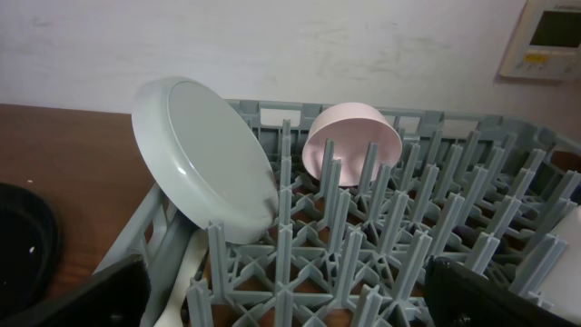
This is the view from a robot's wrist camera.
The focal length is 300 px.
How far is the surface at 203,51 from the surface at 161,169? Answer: approx. 42.4 cm
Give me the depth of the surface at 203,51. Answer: approx. 56.8 cm
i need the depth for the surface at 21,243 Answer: approx. 30.8 cm
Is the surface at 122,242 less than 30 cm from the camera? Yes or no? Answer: yes
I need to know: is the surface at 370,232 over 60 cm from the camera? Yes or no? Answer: no
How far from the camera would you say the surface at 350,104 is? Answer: approx. 35.1 cm
